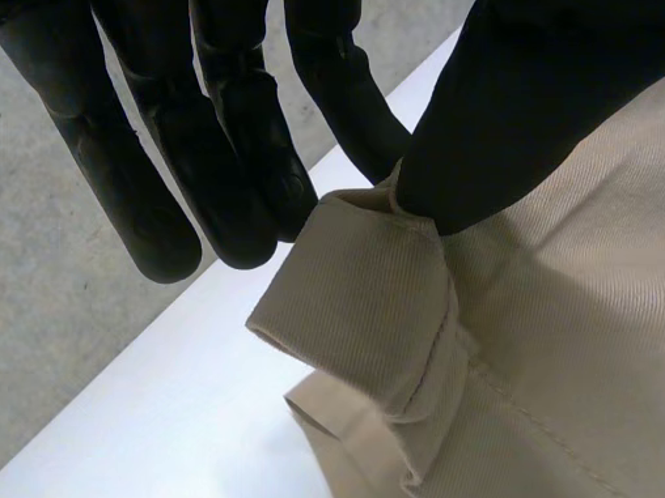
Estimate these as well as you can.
- Estimate the distance between the camera and the spot at <236, 357>.
A) 24.5 centimetres B) 49.8 centimetres C) 12.1 centimetres
- B
- Checking: how far is the spot at <22, 165> from the spot at <236, 357>?
A) 80.3 centimetres B) 37.0 centimetres
- B
- Straight-line distance, the spot at <266, 378> to the spot at <115, 437>?
A) 29.4 centimetres B) 13.7 centimetres C) 20.1 centimetres D) 43.1 centimetres
- C
- What distance is the spot at <22, 165> from the camera at?
A) 27.9 centimetres B) 90.0 centimetres C) 60.9 centimetres D) 41.2 centimetres
- C
- How distant is the spot at <172, 418> from the spot at <33, 211>?
A) 33.7 centimetres B) 21.4 centimetres
- A
- If you measured from the camera, would the spot at <338, 463> or the spot at <266, 378> be closer?
A) the spot at <266, 378> B) the spot at <338, 463>
- B
- Depth to the spot at <172, 418>, please.
A) 32.2 centimetres B) 14.6 centimetres C) 47.7 centimetres D) 21.7 centimetres
- C
